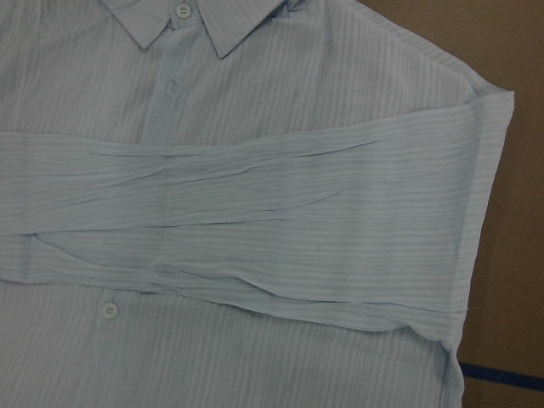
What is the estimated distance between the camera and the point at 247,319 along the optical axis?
12.00 inches

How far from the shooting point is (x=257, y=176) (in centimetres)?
31.9

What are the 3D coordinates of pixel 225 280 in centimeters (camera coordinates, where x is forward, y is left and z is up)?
(30.8, 3.7, -6.1)

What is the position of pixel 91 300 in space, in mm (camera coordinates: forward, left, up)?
(312, 144, -78)

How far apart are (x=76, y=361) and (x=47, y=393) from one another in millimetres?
33

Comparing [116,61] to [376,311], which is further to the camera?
[116,61]

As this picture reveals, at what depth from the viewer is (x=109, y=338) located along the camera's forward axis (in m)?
0.308

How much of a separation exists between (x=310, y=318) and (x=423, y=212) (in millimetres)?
120

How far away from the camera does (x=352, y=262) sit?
0.307 meters

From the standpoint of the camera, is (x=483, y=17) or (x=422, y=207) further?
(x=483, y=17)

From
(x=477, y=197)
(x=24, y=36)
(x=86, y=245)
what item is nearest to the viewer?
(x=477, y=197)

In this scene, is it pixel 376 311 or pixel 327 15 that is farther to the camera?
pixel 327 15

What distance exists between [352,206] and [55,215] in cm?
24.1

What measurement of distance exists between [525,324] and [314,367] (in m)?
0.164

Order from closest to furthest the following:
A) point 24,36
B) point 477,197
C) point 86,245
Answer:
point 477,197 → point 86,245 → point 24,36

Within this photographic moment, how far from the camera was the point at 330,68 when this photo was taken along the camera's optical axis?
12.92 inches

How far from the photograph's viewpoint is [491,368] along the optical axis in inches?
11.63

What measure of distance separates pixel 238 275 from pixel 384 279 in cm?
11.3

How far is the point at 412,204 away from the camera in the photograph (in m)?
0.309

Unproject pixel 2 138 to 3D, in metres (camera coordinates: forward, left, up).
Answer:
(0.331, 0.228, 0.054)

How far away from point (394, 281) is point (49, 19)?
36.7 cm

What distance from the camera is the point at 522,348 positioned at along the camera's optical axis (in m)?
0.296

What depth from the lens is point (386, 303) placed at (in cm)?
29.7
